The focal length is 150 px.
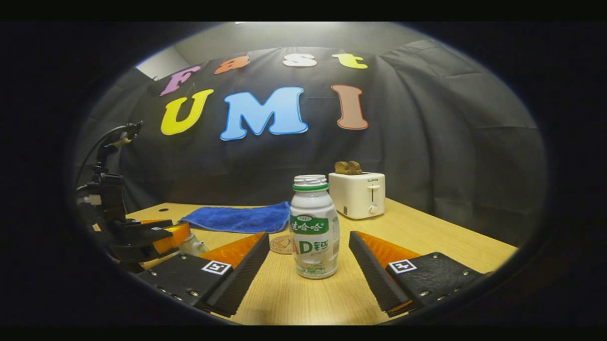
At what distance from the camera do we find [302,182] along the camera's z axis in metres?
0.15

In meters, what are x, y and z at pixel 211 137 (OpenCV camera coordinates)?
(-0.383, -0.170, 0.530)

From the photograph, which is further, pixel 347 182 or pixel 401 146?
pixel 401 146

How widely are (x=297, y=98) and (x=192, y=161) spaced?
55.1 cm

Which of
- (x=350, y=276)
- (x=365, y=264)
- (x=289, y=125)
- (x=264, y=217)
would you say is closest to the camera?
(x=365, y=264)

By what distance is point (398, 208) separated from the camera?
42.9 centimetres

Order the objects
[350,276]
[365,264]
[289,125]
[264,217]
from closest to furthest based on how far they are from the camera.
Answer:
[365,264]
[350,276]
[264,217]
[289,125]

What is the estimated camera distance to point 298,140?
0.56 metres

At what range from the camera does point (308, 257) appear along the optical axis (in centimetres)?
15.3

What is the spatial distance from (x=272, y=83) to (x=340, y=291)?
0.75 m

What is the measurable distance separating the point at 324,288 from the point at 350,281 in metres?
0.04

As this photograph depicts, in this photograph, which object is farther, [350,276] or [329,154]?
[329,154]

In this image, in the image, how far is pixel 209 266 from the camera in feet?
0.18

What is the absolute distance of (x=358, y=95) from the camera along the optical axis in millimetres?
555

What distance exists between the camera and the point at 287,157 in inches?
22.37

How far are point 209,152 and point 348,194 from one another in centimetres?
56.3

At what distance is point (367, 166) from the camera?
1.937 ft

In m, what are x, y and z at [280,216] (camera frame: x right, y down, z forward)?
(-0.062, 0.138, 0.384)

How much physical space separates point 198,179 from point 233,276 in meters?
0.66

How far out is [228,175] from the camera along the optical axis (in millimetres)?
559

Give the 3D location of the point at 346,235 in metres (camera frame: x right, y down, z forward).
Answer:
(0.098, 0.161, 0.295)

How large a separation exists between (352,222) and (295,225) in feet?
0.90

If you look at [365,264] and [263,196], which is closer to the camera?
[365,264]
